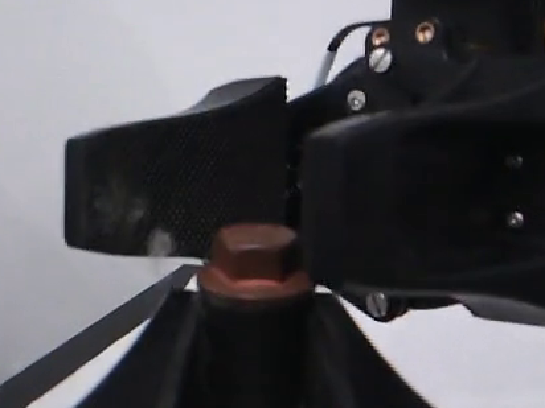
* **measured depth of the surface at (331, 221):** 9.6 centimeters.
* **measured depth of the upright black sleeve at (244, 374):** 10.3 centimeters.
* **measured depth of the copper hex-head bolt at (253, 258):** 10.4 centimeters.
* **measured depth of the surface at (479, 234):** 13.2 centimeters.
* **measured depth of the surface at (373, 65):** 17.7 centimeters.
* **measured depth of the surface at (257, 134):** 16.0 centimeters.
